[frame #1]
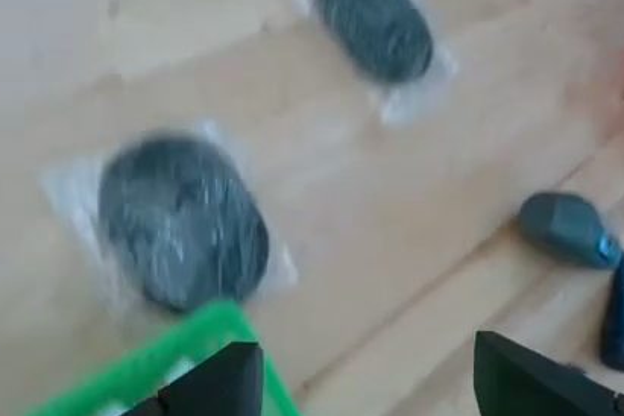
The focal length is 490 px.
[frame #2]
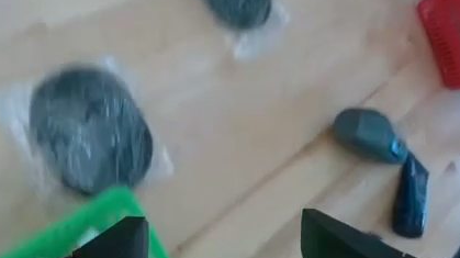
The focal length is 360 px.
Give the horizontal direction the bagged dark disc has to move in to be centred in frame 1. Right.
